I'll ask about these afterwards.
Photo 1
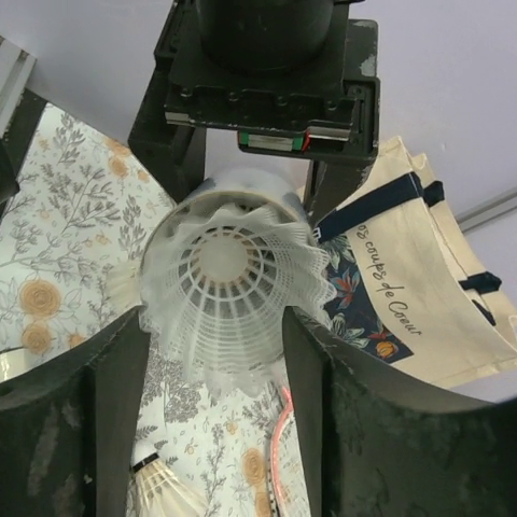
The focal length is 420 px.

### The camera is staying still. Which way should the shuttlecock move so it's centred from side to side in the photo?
right

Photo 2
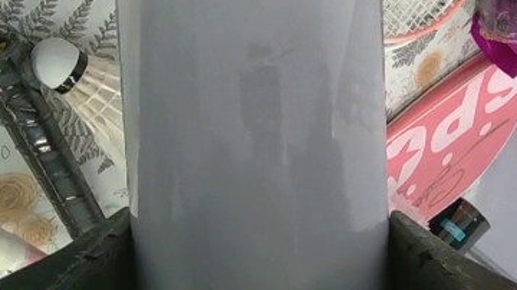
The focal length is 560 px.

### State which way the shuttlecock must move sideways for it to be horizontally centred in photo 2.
right

